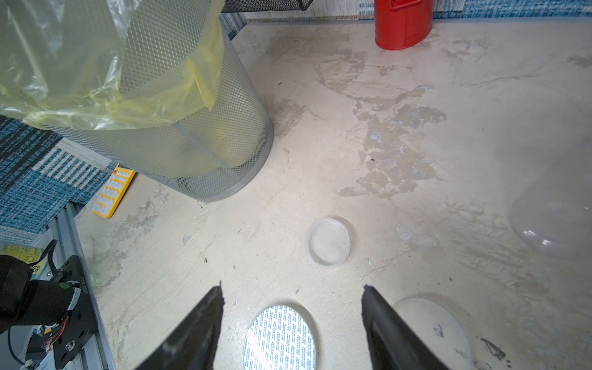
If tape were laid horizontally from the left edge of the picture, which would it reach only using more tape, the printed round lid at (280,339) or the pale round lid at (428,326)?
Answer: the pale round lid
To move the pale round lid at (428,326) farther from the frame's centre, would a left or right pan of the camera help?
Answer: left
